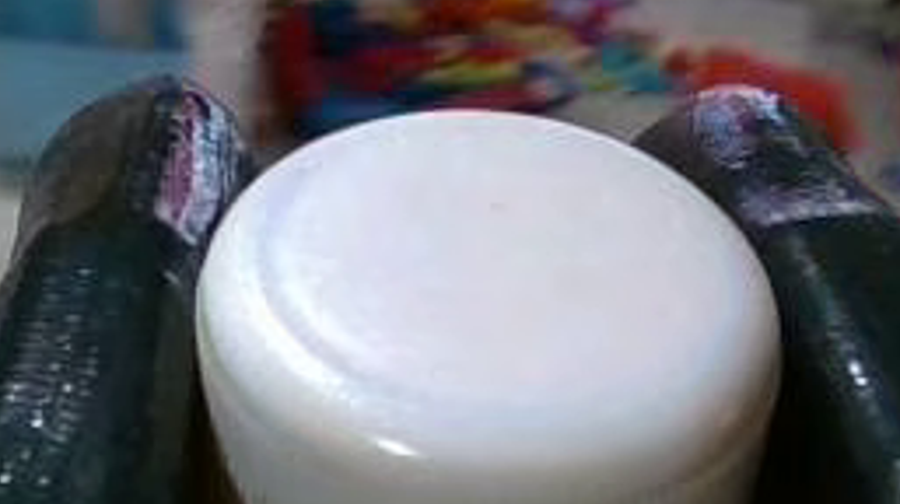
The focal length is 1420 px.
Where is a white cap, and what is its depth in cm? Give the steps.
Position in the image: (488, 337)
Edge pixels: (215, 428), (761, 428)
Span in the image = 761 - 215 = 546 px
Physical span ≈ 2.5 cm
Distance from the camera = focal length × physical span / span in the image = 1420 × 2.5 / 546 = 6.5 cm
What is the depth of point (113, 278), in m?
0.067
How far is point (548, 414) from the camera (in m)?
0.063
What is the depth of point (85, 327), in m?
0.063
